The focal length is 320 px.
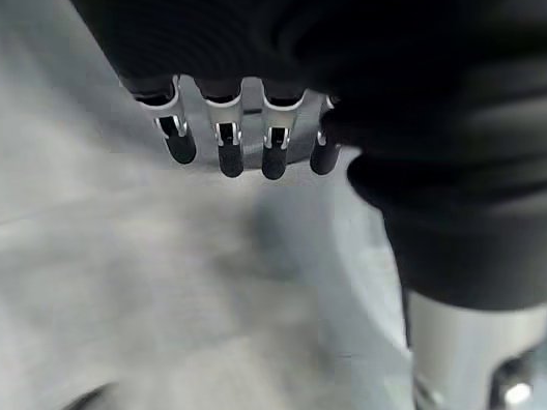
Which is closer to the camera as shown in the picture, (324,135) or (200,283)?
(324,135)

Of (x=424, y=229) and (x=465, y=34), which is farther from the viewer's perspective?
(x=424, y=229)

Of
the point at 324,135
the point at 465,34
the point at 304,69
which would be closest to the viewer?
the point at 465,34

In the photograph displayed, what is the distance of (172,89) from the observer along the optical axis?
4.45 inches

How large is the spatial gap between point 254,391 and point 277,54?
0.519 meters

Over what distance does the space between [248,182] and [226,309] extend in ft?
0.776

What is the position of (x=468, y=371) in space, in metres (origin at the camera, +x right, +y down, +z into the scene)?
(0.058, 0.050, 0.098)

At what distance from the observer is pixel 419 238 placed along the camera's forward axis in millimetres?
77

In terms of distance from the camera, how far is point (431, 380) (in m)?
0.111

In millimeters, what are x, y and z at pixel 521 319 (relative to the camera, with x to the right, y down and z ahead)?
(61, 28, 81)

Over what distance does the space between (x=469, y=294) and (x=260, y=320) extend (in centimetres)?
48.4

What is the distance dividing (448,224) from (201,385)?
486 mm

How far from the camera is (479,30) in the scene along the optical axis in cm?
4.8

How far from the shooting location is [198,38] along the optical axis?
74mm

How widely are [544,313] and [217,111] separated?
0.418ft

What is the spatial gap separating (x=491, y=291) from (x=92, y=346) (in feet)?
1.595

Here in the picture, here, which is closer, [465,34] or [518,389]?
[465,34]

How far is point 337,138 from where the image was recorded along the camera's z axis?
0.262ft

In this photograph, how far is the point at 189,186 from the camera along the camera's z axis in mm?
565

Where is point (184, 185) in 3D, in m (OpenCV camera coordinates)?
(-0.156, -0.034, 0.562)

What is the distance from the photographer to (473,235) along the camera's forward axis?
0.071 meters

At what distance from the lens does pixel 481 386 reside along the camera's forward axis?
0.323 feet

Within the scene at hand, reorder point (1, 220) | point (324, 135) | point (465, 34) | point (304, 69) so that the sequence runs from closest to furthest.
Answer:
point (465, 34) → point (304, 69) → point (324, 135) → point (1, 220)
